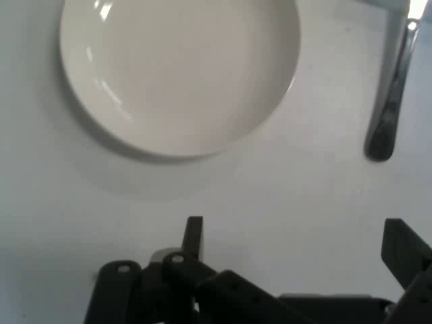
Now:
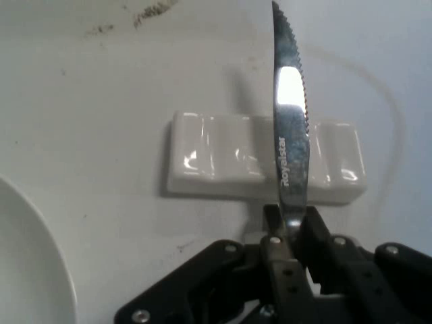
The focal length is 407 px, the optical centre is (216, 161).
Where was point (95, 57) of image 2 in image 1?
out of view
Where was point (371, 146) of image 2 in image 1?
out of view
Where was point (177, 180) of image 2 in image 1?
out of view
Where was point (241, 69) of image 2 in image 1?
out of view
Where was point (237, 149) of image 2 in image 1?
out of view
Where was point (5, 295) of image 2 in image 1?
[249, 33]
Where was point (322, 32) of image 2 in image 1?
out of view
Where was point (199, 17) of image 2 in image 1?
out of view
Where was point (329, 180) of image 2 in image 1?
out of view
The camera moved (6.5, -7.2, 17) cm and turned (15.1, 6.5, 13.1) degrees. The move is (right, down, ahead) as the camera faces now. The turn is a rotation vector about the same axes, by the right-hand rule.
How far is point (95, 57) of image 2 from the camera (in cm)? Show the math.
Same point in image 1: out of view, so can't triangulate
Depth by eye ≈ 23.7 cm
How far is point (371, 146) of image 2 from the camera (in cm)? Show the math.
Same point in image 1: out of view, so can't triangulate
Depth by eye ≈ 24.2 cm
